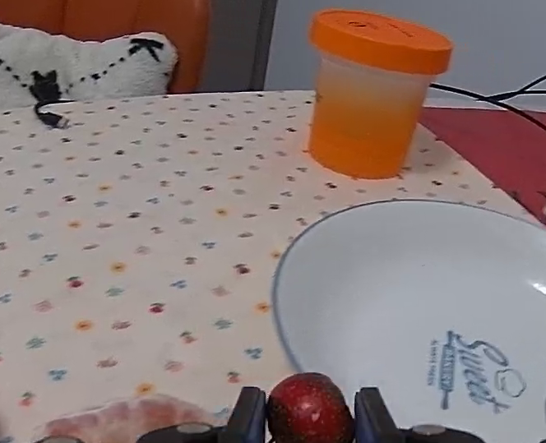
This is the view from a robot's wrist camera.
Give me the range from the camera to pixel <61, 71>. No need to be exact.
Its depth is about 0.79m.

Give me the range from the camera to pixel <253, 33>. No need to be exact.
Its depth is about 1.84m.

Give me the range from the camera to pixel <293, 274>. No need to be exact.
Its depth is about 0.27m.

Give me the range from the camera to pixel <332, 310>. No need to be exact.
Its depth is about 0.28m.

